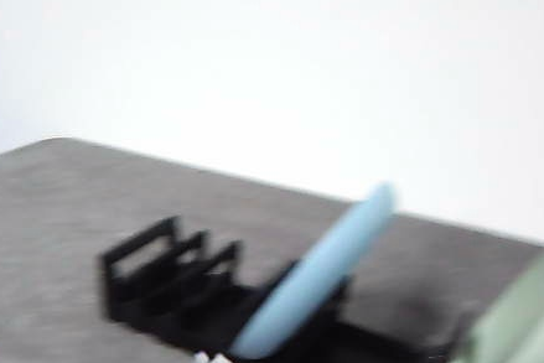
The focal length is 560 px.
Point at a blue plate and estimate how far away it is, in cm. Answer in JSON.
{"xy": [312, 281], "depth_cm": 40.6}
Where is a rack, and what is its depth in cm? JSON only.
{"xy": [177, 286], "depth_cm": 53.2}
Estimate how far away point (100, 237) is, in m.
0.752
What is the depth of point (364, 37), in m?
0.737
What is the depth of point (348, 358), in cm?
52.9
